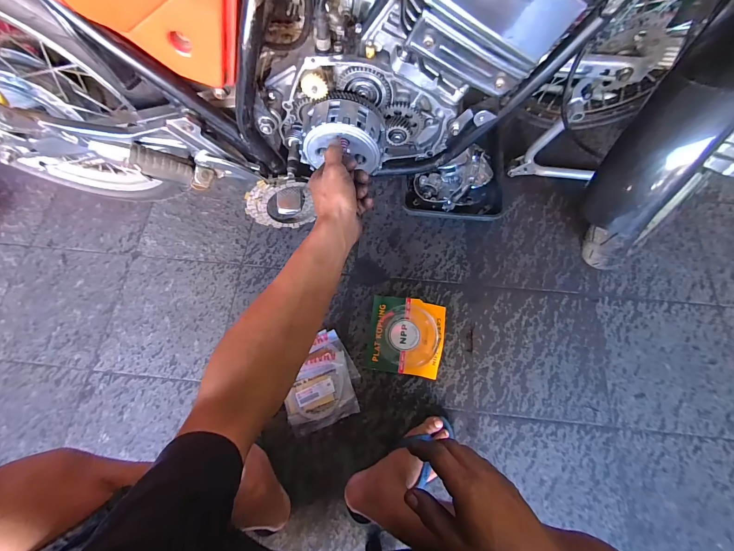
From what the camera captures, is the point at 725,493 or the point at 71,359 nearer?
the point at 725,493

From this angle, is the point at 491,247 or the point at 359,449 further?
the point at 491,247

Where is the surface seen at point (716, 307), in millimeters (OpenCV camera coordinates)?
(818, 75, 758)

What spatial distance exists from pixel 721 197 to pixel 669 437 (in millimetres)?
641

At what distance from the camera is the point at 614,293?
30.79 inches

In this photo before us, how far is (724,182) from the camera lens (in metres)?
0.845

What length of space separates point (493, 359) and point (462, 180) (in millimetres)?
447

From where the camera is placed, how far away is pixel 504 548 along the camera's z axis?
259 mm

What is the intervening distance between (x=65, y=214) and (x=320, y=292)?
0.960 m

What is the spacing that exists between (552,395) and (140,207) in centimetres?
116.9

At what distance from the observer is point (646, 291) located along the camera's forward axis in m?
0.782

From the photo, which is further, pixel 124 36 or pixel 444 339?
pixel 444 339

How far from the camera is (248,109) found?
0.444m

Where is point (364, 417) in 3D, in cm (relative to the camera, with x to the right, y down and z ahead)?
(-0.6, 31.2, 70.8)

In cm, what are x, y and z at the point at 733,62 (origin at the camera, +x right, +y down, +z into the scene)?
(42.9, -24.9, 37.9)

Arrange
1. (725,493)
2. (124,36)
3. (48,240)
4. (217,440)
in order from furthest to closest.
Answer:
(48,240) → (725,493) → (124,36) → (217,440)

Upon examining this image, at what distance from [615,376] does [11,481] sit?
983 mm

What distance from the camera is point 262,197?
54.9 centimetres

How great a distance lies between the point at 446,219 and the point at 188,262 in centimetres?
69.9

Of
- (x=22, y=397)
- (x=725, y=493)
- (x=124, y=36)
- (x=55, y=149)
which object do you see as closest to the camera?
(x=124, y=36)

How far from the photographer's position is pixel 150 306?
2.648ft

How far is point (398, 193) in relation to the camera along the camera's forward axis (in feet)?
2.953

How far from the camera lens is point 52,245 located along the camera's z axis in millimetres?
866
